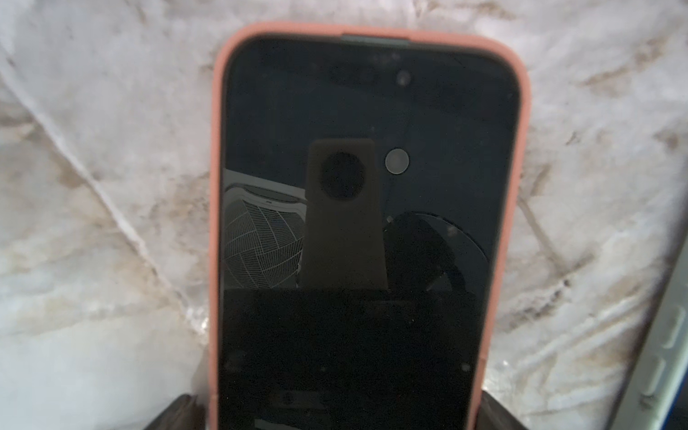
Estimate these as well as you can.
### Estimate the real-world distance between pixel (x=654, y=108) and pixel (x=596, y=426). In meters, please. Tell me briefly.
It's about 0.088 m.

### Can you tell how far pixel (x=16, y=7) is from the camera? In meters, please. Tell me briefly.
Its depth is about 0.077 m.

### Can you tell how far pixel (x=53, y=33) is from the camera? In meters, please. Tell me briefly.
It's about 0.078 m away.

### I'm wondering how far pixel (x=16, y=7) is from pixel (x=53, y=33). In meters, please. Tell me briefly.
0.010 m or so.

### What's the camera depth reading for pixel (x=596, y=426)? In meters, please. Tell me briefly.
Around 0.095 m.

